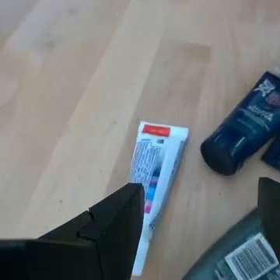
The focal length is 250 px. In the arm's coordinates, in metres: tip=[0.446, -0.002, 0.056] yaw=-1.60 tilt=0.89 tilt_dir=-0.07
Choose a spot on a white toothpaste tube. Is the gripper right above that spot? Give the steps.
White toothpaste tube: at (155, 167)
Going straight down, the gripper lands at: (188, 220)
Offset right in the image ≈ -0.022 m
Offset up in the image ≈ 0.029 m
Image right, in the arm's axes = (cos(yaw), sin(yaw)) = (cos(-1.60), sin(-1.60)) = (-0.029, -1.000)
Image up, in the arm's axes = (-sin(yaw), cos(yaw)) = (1.000, -0.029)
Move = offset right × image right + offset up × image up = -0.022 × (-0.029, -1.000) + 0.029 × (1.000, -0.029) = (0.030, 0.021) m
Target = tip + move = (0.446, -0.002) + (0.030, 0.021) = (0.476, 0.019) m
Length of the move = √(0.030² + 0.021²) = 0.037 m
Lined up (within 0.02 m)? 0.037 ≥ 0.02, so no
